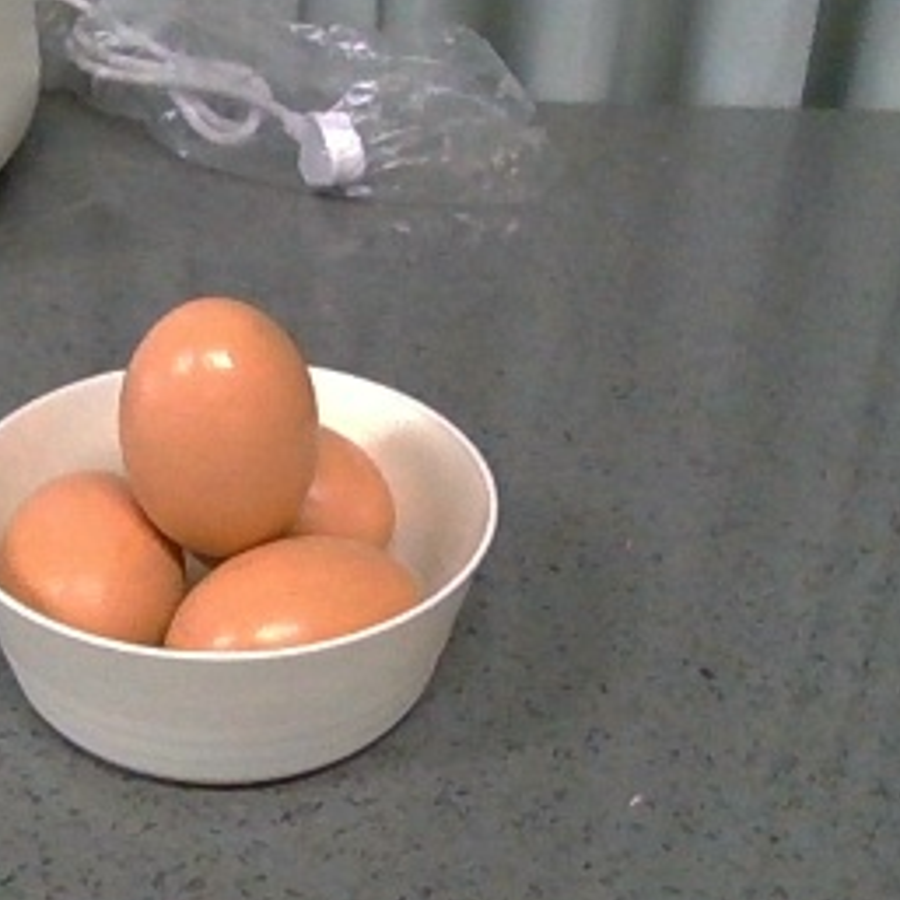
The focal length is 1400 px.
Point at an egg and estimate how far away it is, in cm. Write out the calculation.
Position in the image: (215, 404)
Edge pixels: (218, 299), (218, 555)
Apparent span = 555 - 299 = 256 px
Actual span ≈ 5.4 cm
Distance from the camera = focal length × actual span / apparent span = 1400 × 5.4 / 256 = 29.5 cm
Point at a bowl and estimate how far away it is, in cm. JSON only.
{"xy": [208, 719], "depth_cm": 26.9}
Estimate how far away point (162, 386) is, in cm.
28.5
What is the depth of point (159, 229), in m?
0.562
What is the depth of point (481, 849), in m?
0.277
